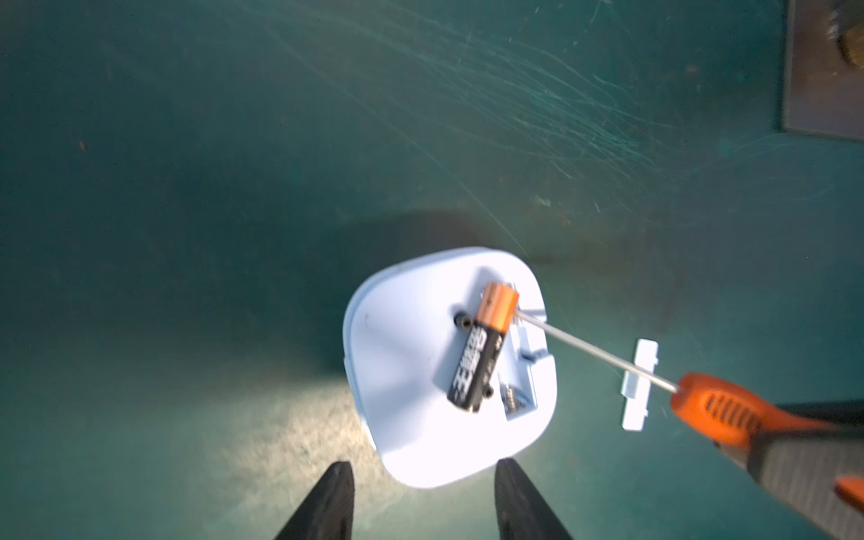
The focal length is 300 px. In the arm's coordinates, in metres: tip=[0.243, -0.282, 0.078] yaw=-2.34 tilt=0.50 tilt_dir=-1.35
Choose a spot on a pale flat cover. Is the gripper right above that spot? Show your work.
Pale flat cover: pixel (638, 388)
Going straight down, the gripper lands at: (407, 421)
Offset right in the image ≈ 0.166 m
Offset up in the image ≈ -0.018 m, ignoring height (the point only appears above the landing spot because of the viewpoint)
Image right, in the arm's axes = (cos(yaw), sin(yaw)) = (cos(-2.34), sin(-2.34)) = (-0.696, -0.718)
Image up, in the arm's axes = (-sin(yaw), cos(yaw)) = (0.718, -0.696)
Move = offset right × image right + offset up × image up = 0.166 × (-0.696, -0.718) + (-0.018) × (0.718, -0.696) = (-0.128, -0.107) m
Goal = tip + move = (0.243, -0.282) + (-0.128, -0.107) = (0.115, -0.389) m
Distance to move = √((-0.128)² + (-0.107)²) = 0.167 m
Lined up (within 0.02 m)? 0.167 ≥ 0.02, so no
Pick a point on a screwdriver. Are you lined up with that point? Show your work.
Screwdriver: pixel (720, 411)
Going straight down, the gripper lands at: (407, 421)
Offset right in the image ≈ 0.092 m
Offset up in the image ≈ 0.014 m
Image right, in the arm's axes = (cos(yaw), sin(yaw)) = (cos(-2.34), sin(-2.34)) = (-0.696, -0.718)
Image up, in the arm's axes = (-sin(yaw), cos(yaw)) = (0.718, -0.696)
Move = offset right × image right + offset up × image up = 0.092 × (-0.696, -0.718) + 0.014 × (0.718, -0.696) = (-0.054, -0.076) m
Goal = tip + move = (0.243, -0.282) + (-0.054, -0.076) = (0.189, -0.358) m
Distance to move = √((-0.054)² + (-0.076)²) = 0.093 m
Lined up (within 0.02 m)? 0.093 ≥ 0.02, so no
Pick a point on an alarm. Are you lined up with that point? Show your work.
Alarm: pixel (402, 356)
Going straight down, the gripper lands at: (407, 421)
Offset right in the image ≈ -0.002 m
Offset up in the image ≈ 0.024 m
Image right, in the arm's axes = (cos(yaw), sin(yaw)) = (cos(-2.34), sin(-2.34)) = (-0.696, -0.718)
Image up, in the arm's axes = (-sin(yaw), cos(yaw)) = (0.718, -0.696)
Move = offset right × image right + offset up × image up = -0.002 × (-0.696, -0.718) + 0.024 × (0.718, -0.696) = (0.019, -0.015) m
Goal = tip + move = (0.243, -0.282) + (0.019, -0.015) = (0.262, -0.297) m
Distance to move = √(0.019² + (-0.015)²) = 0.024 m
Lined up (within 0.02 m)? 0.024 ≥ 0.02, so no
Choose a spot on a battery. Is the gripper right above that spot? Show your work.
Battery: pixel (482, 350)
Going straight down, the gripper lands at: (407, 421)
Offset right in the image ≈ 0.028 m
Offset up in the image ≈ 0.027 m
Image right, in the arm's axes = (cos(yaw), sin(yaw)) = (cos(-2.34), sin(-2.34)) = (-0.696, -0.718)
Image up, in the arm's axes = (-sin(yaw), cos(yaw)) = (0.718, -0.696)
Move = offset right × image right + offset up × image up = 0.028 × (-0.696, -0.718) + 0.027 × (0.718, -0.696) = (0.000, -0.039) m
Goal = tip + move = (0.243, -0.282) + (0.000, -0.039) = (0.243, -0.321) m
Distance to move = √(0.000² + (-0.039)²) = 0.039 m
Lined up (within 0.02 m)? 0.039 ≥ 0.02, so no
